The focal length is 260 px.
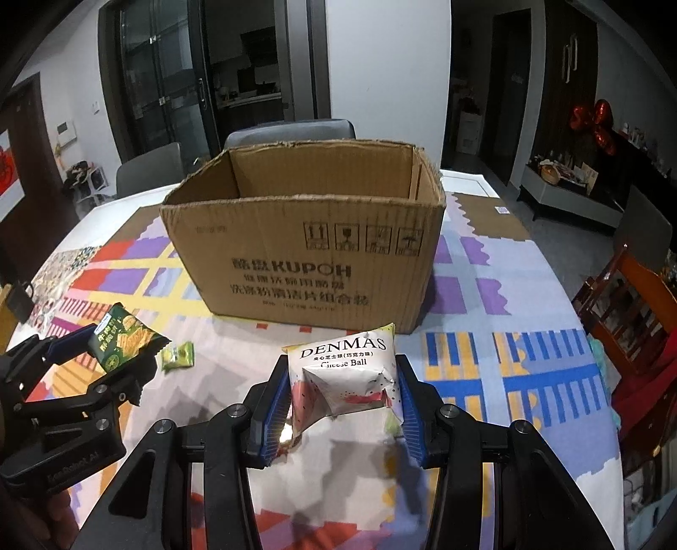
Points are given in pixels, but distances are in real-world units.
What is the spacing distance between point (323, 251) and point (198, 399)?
19.3 cm

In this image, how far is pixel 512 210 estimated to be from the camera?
187.8 centimetres

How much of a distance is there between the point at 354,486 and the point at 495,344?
204mm

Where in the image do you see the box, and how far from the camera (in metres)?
(305,253), 0.193 metres

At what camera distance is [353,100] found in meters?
1.042

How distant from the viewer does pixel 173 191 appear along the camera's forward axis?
0.633ft

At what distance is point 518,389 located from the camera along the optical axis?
20.9 cm

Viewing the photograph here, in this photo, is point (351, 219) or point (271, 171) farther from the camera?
point (271, 171)

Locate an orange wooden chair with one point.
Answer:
(630, 305)

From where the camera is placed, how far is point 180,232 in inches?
7.51

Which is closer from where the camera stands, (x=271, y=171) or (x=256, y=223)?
(x=256, y=223)

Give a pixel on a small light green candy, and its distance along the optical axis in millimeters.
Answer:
[177,355], 239 millimeters

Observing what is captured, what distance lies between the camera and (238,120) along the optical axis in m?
2.691

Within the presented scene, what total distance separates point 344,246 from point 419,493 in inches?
8.10

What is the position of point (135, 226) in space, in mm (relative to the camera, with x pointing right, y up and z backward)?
(-511, 159, -481)

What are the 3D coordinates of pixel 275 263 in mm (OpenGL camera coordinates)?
(-54, 22, -206)

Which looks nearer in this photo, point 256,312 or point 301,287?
point 301,287

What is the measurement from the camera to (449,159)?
8.708 ft

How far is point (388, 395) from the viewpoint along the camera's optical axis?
89 mm

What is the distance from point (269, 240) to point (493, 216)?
17.02 inches
